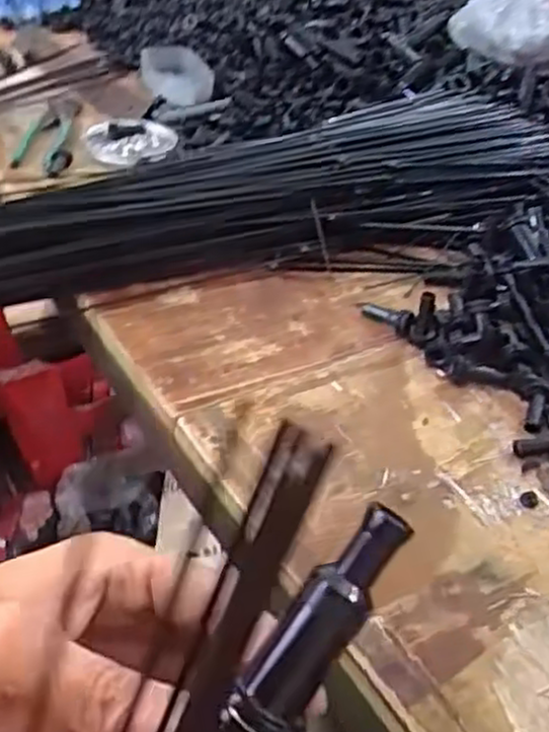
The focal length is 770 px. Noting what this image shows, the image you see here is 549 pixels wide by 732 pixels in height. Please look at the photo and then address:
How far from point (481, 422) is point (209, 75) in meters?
0.552

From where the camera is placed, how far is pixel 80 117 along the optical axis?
0.782 m

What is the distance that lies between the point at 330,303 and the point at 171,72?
46.2 cm

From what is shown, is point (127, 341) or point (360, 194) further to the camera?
point (360, 194)

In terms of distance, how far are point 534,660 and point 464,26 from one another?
753mm

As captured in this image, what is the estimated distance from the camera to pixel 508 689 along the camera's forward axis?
0.352m

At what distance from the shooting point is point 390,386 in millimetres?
507

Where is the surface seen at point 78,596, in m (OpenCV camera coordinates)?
(-0.060, 0.070, 0.236)

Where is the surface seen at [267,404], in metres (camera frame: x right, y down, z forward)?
(-0.004, 0.023, 0.481)

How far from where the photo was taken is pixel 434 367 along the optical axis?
0.522m

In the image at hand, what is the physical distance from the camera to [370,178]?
63.1 cm

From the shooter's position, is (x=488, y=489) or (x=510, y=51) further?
(x=510, y=51)

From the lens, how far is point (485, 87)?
32.43 inches

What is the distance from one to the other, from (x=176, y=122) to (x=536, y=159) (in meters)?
0.354

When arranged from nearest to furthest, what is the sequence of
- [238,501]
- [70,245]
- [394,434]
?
1. [238,501]
2. [394,434]
3. [70,245]

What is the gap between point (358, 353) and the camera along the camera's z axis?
53.2cm

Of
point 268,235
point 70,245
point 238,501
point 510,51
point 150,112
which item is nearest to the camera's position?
point 238,501

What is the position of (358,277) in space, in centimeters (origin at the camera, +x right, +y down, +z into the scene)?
(6.5, -7.0, 60.4)

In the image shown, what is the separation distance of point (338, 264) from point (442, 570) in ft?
0.919

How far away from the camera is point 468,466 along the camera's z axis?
456 mm

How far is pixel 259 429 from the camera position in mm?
464

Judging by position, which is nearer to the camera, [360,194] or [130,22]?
[360,194]

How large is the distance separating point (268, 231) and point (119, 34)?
53.5 centimetres
